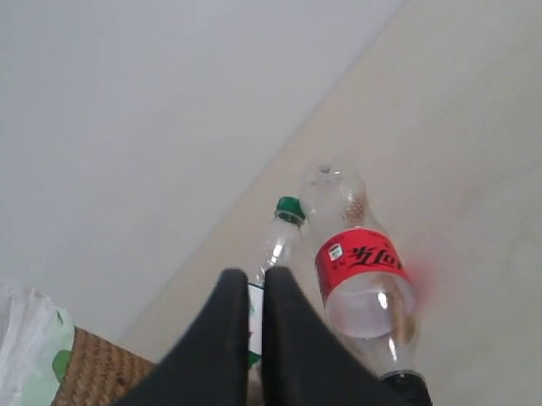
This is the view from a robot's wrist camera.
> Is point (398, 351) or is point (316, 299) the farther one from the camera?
point (316, 299)
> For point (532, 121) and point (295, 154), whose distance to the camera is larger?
point (295, 154)
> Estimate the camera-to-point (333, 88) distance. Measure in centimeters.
66.9 cm
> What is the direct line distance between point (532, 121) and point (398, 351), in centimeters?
18.5 cm
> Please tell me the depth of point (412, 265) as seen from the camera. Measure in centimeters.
38.7 cm
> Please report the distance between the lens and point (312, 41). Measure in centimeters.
62.9 cm
